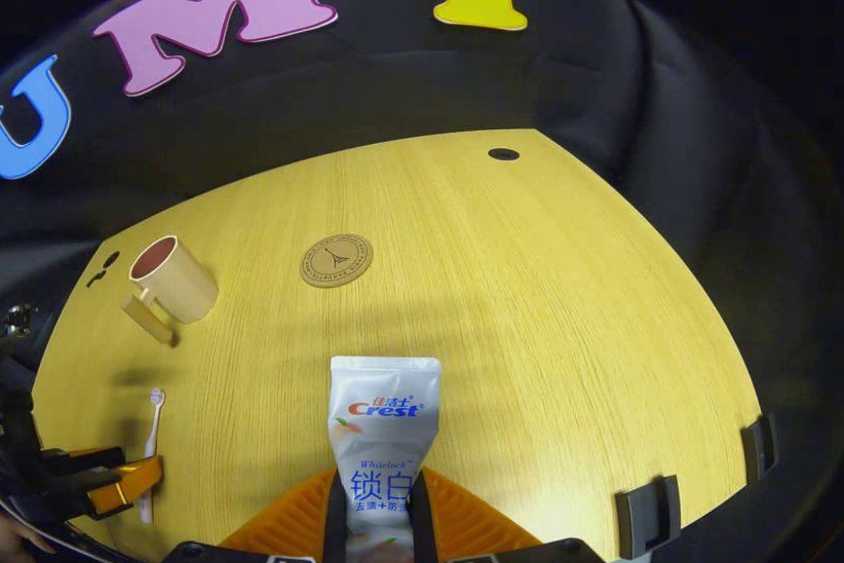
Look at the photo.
distance from camera to the round cork coaster seen at (335, 261): 0.395 m.
3D dist the white toothpaste tube seen at (385, 386) to the round cork coaster seen at (335, 261): 0.294 m.
the round cork coaster seen at (335, 261) est. width: 0.091 m.
camera-to-white toothpaste tube seen at (385, 386) distance: 0.132 m.
